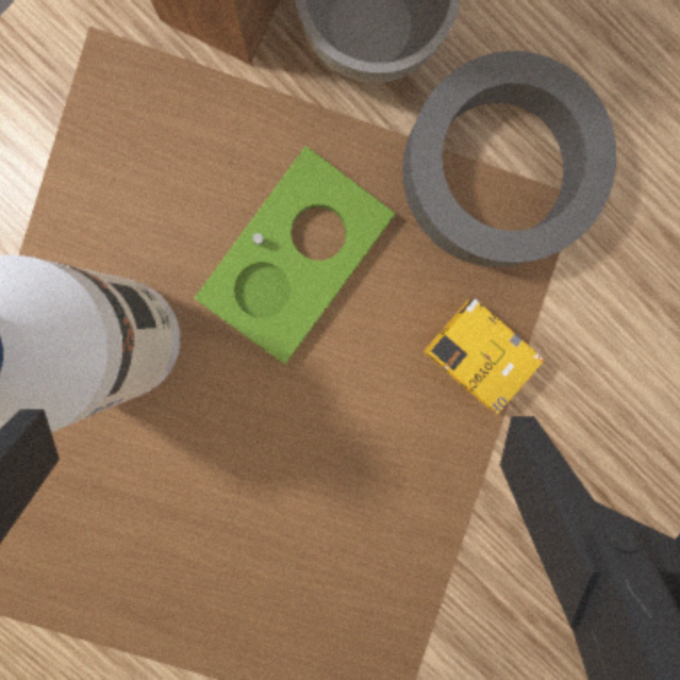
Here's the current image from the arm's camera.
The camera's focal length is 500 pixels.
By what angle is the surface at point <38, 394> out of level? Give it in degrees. 54°
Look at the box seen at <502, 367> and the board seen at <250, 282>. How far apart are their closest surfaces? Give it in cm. 5.9 centimeters
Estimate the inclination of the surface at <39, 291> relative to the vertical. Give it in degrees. 36°
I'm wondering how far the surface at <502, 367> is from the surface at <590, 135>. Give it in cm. 12.9 centimeters
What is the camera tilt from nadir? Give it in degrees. 4°
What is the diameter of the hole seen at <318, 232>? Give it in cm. 3.1 centimeters
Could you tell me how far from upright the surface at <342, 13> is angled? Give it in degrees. 89°
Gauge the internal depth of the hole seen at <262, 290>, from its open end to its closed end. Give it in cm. 0.5 centimeters
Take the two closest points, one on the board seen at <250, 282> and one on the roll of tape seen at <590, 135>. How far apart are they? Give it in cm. 1.0 centimeters
